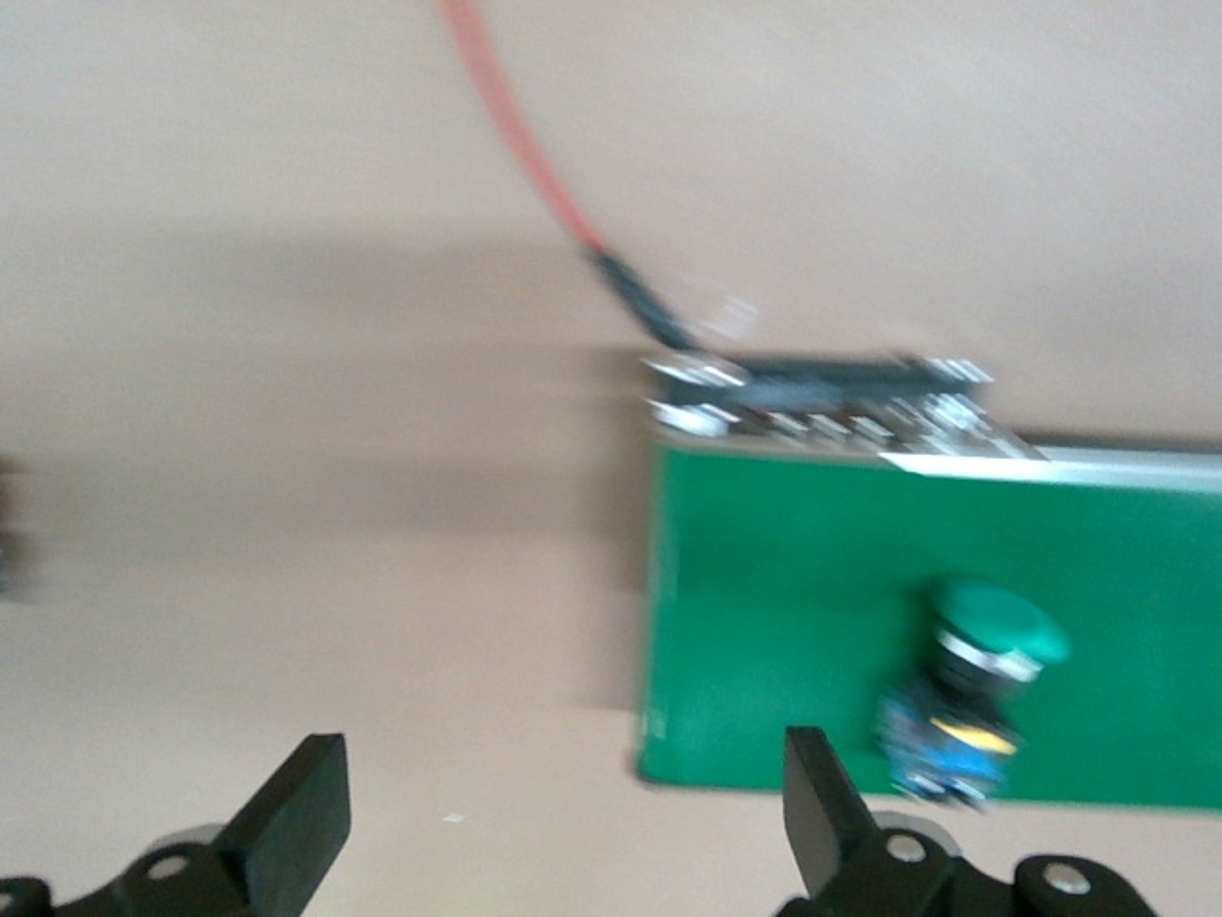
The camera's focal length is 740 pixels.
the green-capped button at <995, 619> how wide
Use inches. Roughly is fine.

1 inch

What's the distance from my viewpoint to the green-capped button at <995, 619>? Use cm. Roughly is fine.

27 centimetres

